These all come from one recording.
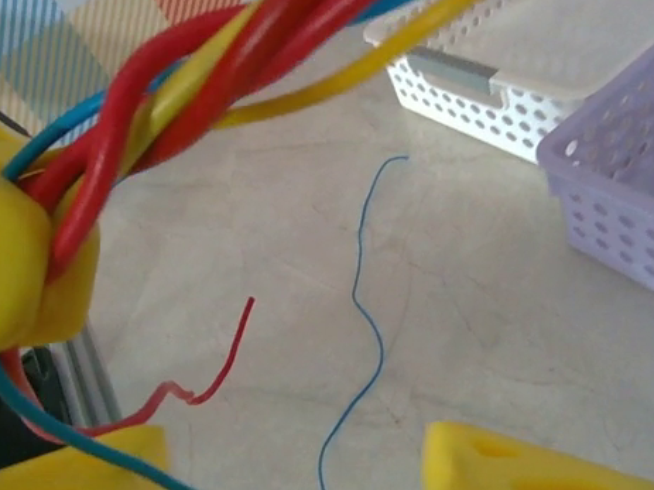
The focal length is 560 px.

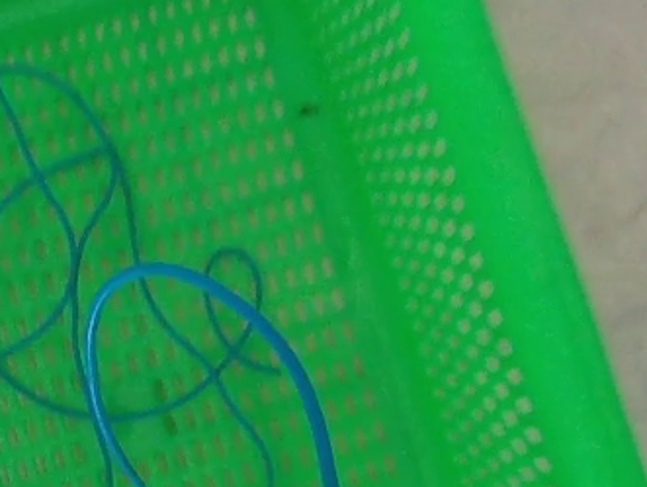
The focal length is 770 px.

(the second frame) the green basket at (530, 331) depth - 0.17 m
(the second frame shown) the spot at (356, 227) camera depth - 0.26 m
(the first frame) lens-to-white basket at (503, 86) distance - 0.36 m
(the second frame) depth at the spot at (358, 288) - 0.26 m
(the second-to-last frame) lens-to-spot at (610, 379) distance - 0.30 m
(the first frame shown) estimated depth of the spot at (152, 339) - 0.43 m
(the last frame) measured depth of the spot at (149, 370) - 0.26 m
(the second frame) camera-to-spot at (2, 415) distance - 0.26 m
